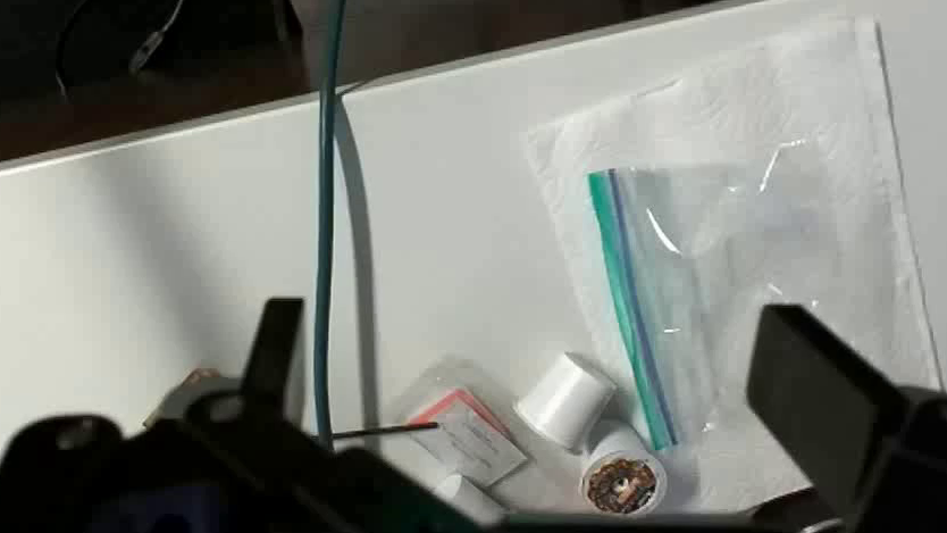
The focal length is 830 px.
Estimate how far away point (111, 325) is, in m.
0.521
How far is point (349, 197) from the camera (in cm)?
48.4
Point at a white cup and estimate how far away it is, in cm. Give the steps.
Pixel: (563, 404)
Edges: (539, 433), (595, 369)
Apparent size = √((595 − 539)² + (433 − 369)²) = 85 px
True size ≈ 5.0 cm
Distance from the camera = focal length × true size / apparent size = 830 × 5.0 / 85 = 48.8 cm
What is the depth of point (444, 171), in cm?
47.7
